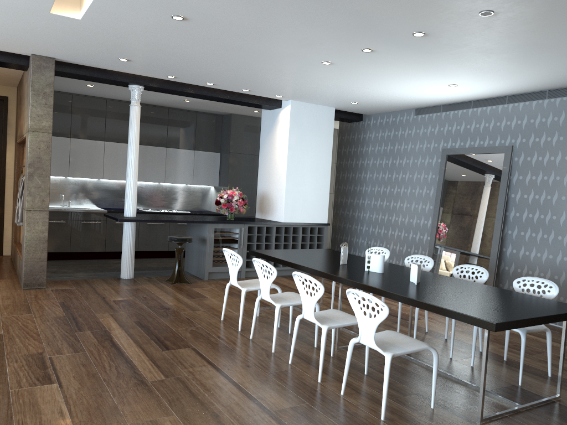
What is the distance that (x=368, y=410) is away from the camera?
11.2 feet

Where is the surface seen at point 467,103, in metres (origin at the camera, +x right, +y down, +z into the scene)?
(2.77, -1.65, 7.39)

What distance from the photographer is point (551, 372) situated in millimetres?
4313

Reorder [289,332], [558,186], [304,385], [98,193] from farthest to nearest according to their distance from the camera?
1. [98,193]
2. [558,186]
3. [289,332]
4. [304,385]

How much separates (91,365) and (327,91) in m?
5.04

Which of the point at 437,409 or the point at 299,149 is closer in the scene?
the point at 437,409

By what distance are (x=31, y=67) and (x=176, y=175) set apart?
412cm

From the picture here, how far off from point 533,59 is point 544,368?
307 centimetres

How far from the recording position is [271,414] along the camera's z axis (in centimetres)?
326

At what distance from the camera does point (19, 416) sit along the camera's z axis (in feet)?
9.90

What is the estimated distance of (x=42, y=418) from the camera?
9.92 feet

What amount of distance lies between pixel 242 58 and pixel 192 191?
5.29m

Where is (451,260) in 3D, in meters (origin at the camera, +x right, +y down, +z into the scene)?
(2.52, 0.73, 7.35)

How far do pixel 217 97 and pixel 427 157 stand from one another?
3.53 m

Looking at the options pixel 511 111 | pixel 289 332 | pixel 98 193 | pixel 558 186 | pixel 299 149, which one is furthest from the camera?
pixel 98 193

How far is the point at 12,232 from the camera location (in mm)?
8626

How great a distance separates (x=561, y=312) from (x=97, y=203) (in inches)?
329

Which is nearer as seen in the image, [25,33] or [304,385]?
[304,385]

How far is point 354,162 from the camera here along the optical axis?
958cm

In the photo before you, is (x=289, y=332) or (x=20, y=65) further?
(x=20, y=65)

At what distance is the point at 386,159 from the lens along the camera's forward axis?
8.84m

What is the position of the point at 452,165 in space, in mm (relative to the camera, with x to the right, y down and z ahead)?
(2590, -719, 7543)

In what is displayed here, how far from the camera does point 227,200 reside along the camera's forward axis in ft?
26.1
